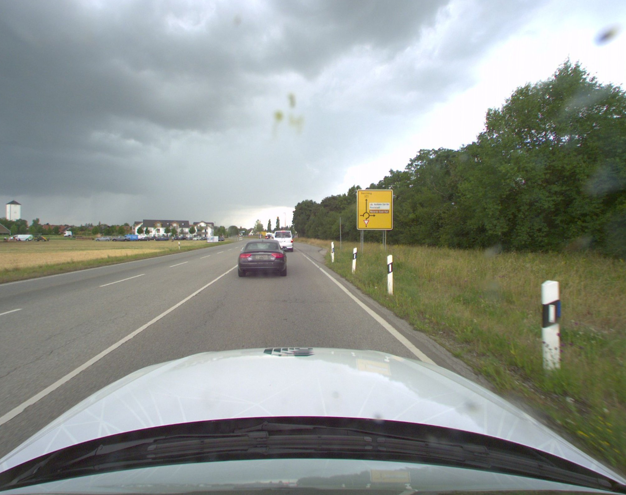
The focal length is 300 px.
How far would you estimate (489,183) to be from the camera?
16683 mm

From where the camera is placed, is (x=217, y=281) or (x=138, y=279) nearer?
(x=217, y=281)

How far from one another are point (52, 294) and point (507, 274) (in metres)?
13.0

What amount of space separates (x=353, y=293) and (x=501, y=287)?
3504mm

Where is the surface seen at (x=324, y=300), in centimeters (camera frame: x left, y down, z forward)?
(-24, 123, 725)

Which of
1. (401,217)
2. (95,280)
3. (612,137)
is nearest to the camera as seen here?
(95,280)

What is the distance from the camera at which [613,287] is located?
26.1 ft

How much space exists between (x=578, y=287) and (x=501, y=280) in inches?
61.5

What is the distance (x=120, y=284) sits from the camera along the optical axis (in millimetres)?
9501

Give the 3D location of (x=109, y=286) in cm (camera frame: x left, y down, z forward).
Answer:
(656, 124, 914)

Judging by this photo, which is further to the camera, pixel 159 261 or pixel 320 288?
pixel 159 261

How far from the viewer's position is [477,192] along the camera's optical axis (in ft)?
57.6

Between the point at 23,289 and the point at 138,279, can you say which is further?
the point at 138,279

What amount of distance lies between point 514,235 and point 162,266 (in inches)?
771

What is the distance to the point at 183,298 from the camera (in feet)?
24.0

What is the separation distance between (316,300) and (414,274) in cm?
535

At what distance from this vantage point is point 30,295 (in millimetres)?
7704

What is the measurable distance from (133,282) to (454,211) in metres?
23.0

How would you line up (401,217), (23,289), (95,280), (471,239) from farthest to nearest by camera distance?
1. (401,217)
2. (471,239)
3. (95,280)
4. (23,289)

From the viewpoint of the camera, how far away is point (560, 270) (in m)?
10.3

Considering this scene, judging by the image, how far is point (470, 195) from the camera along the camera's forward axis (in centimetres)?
1690

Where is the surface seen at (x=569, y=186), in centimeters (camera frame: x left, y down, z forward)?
(-1286, -308, 1651)

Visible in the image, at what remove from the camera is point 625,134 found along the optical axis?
14.3 meters
